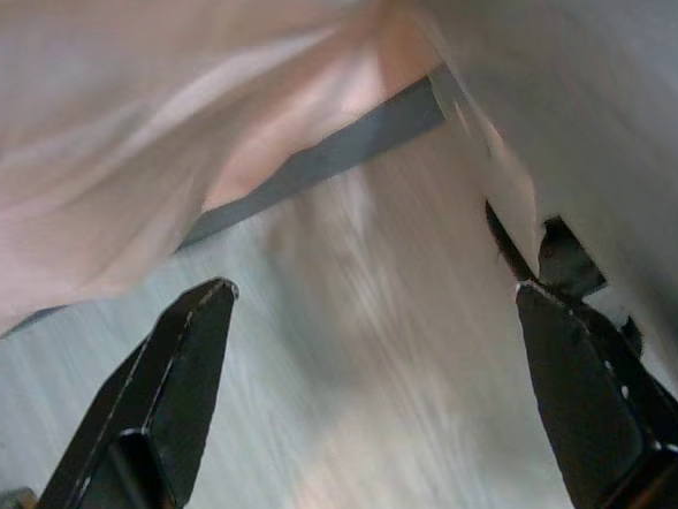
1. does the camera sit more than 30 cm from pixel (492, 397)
Yes.
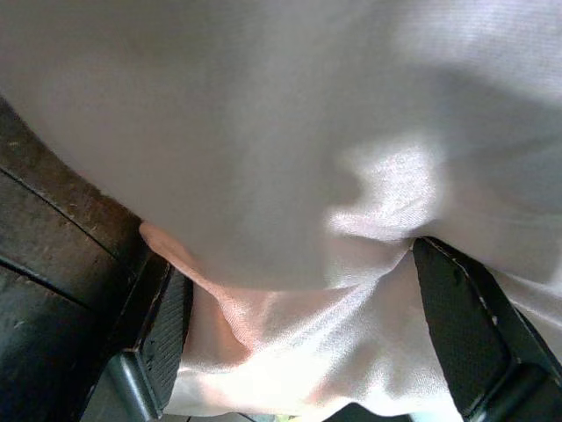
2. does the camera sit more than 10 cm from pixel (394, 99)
No.
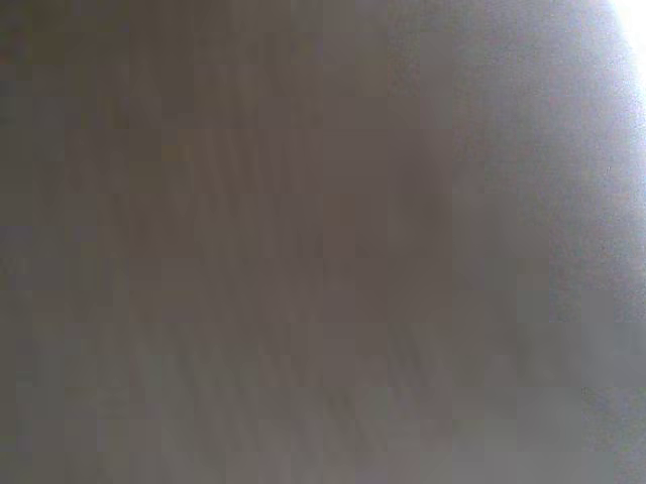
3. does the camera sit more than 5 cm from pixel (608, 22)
Yes.
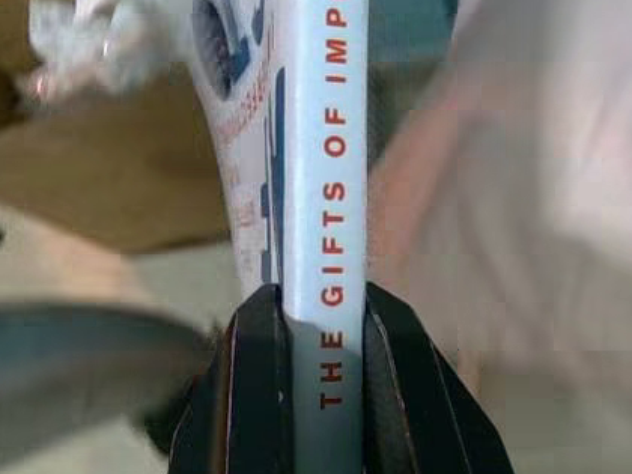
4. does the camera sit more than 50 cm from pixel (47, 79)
Yes.
